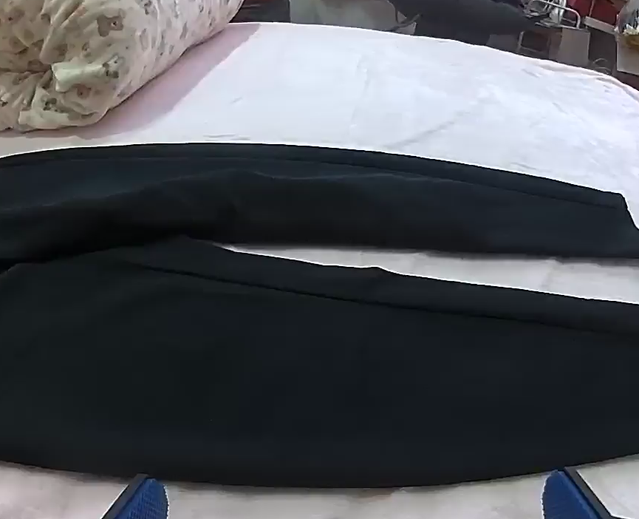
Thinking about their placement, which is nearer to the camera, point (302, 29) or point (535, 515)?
point (535, 515)

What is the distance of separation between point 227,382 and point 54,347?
0.15 metres

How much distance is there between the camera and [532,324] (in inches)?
13.07

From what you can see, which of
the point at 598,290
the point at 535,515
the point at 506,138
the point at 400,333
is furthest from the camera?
the point at 506,138

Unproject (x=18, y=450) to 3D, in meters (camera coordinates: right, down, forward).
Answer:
(-0.209, 0.117, 0.238)

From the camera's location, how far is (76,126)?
2.028 feet

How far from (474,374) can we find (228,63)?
75.9 centimetres

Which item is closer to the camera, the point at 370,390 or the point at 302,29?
the point at 370,390

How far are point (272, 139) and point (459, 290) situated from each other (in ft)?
1.07

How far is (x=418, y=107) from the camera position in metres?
0.67

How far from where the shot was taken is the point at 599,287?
0.38m

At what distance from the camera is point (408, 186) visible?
42.8 cm

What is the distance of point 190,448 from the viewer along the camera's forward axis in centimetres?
25.2

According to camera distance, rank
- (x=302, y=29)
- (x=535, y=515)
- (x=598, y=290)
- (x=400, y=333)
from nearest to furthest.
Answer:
1. (x=535, y=515)
2. (x=400, y=333)
3. (x=598, y=290)
4. (x=302, y=29)

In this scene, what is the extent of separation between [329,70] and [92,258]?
0.58m

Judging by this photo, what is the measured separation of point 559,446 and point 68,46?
0.75 m

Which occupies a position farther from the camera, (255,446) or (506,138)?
(506,138)

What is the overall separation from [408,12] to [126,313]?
153.6 centimetres

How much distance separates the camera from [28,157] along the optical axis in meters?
0.53

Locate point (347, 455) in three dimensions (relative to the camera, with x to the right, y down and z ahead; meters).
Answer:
(0.016, 0.115, 0.252)

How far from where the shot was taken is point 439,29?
141.5 cm

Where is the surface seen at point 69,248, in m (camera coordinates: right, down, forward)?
(-0.234, -0.019, 0.380)

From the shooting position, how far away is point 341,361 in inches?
12.05
